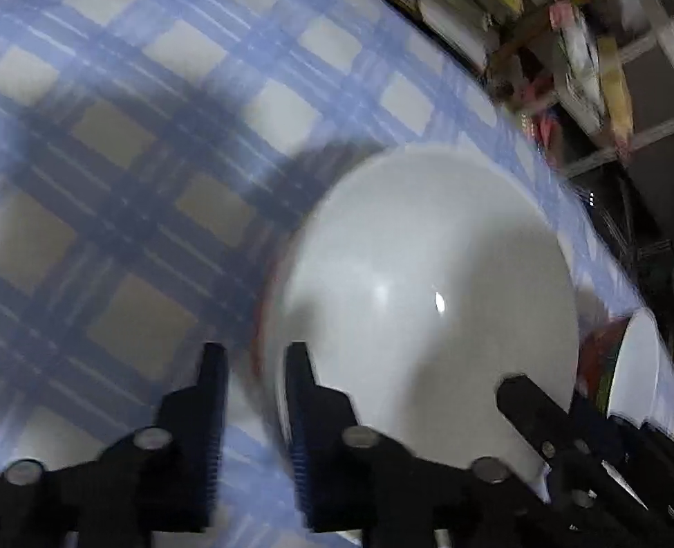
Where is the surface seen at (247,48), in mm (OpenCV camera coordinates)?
(-37, -102, 171)

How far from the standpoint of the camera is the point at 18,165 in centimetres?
11.3

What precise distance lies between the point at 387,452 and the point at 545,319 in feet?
0.407

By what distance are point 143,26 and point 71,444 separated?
6.62 inches

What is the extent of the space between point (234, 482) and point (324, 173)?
0.128 m

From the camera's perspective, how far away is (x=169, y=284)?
0.448 feet

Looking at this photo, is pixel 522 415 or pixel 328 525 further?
pixel 522 415

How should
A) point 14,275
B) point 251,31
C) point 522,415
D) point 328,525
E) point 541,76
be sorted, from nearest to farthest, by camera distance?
point 328,525 → point 14,275 → point 522,415 → point 251,31 → point 541,76

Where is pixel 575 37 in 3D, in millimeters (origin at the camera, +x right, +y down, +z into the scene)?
(441, -390, 577)

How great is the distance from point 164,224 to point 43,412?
78 millimetres

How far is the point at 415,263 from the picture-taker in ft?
0.564

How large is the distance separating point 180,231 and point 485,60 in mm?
875

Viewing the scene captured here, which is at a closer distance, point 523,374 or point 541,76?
point 523,374

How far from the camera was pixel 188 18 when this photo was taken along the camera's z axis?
15.9 centimetres

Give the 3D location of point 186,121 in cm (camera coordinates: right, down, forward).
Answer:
(-5.7, -5.9, 15.1)

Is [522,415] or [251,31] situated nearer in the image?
[522,415]

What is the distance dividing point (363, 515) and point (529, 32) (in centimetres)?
90.2

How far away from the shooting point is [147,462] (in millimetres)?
68

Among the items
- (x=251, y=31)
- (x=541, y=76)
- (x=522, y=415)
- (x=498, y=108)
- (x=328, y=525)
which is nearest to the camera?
(x=328, y=525)

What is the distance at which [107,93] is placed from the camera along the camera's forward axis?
0.135 m

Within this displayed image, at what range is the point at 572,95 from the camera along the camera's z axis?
0.605 m

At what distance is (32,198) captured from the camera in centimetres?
11.5

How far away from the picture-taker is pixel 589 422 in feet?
0.490
